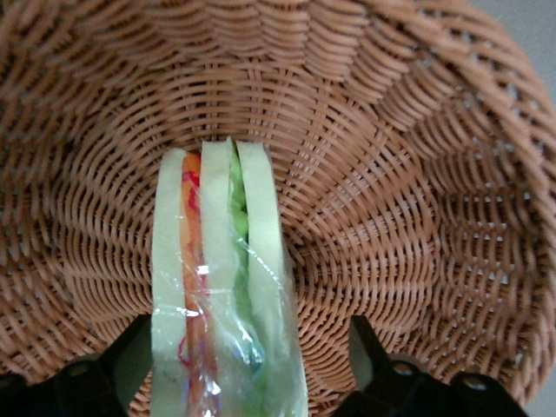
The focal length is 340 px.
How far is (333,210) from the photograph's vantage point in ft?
0.557

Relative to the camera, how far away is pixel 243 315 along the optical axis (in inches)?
4.61

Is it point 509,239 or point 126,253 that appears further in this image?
point 126,253

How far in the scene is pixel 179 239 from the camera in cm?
12.7

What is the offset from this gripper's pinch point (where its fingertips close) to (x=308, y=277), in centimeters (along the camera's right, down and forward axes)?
(2.8, -1.7, 2.1)

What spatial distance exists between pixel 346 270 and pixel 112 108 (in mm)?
143

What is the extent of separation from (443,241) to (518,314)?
0.150ft

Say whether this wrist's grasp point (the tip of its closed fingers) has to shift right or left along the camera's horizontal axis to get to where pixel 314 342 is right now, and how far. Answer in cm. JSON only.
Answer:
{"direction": "right", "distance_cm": 3.2}

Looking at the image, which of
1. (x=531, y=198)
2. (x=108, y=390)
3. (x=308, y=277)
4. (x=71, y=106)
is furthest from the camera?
(x=308, y=277)

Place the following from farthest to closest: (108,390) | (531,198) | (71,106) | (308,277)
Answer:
(308,277) > (71,106) > (531,198) > (108,390)

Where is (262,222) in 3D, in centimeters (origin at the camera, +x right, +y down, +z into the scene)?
(-0.7, 0.4, 13.1)

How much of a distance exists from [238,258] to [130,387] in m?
0.063

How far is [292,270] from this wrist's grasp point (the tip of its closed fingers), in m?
0.030

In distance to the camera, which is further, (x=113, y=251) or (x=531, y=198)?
(x=113, y=251)

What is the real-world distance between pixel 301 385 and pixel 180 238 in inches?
2.75

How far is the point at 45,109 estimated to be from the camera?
0.148 m

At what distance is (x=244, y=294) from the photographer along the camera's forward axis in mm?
120

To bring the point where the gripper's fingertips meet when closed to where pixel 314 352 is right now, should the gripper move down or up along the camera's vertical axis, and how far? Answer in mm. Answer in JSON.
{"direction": "down", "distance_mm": 32}

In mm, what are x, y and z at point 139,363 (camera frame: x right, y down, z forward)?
(-55, 59, 131)

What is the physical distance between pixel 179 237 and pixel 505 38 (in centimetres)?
12.7

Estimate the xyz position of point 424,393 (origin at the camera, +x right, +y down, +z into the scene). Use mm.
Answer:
(42, 53, 99)

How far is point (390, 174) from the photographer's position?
0.531 feet

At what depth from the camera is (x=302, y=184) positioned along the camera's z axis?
0.166 meters

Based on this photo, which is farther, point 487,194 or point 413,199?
point 413,199

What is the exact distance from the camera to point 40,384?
10.6 cm

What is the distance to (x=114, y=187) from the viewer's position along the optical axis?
174mm

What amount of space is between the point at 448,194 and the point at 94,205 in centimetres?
18.0
